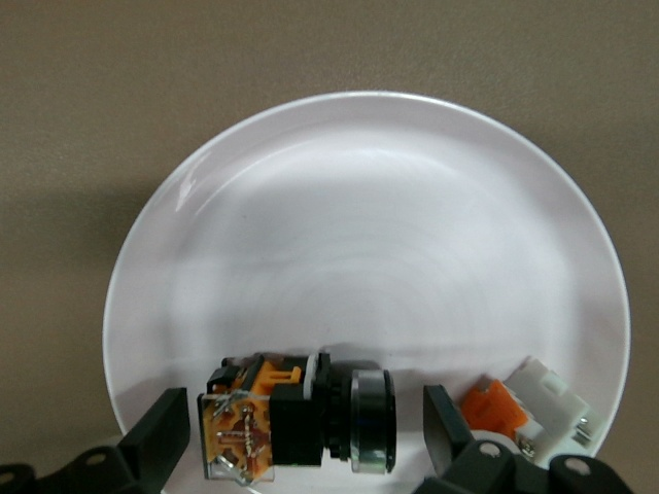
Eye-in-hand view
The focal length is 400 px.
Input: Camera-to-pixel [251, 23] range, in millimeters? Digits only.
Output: 136
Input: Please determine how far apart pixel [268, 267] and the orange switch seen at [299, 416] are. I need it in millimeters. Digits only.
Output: 54
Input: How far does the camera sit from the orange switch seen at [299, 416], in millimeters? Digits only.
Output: 132
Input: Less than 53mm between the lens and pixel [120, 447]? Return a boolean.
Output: False
